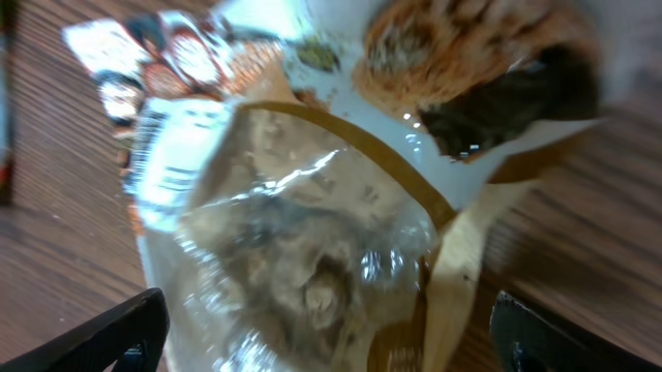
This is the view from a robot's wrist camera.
[INFO] lens-to-pouch near x=309, y=227 distance: 0.109 meters
[INFO] farther one between the point at x=268, y=204 and the point at x=128, y=142: The point at x=128, y=142
[INFO] distance camera to the point at x=254, y=122: 0.110 meters
[INFO] the point at x=629, y=131 → the pouch near x=309, y=227 length: 0.089 meters
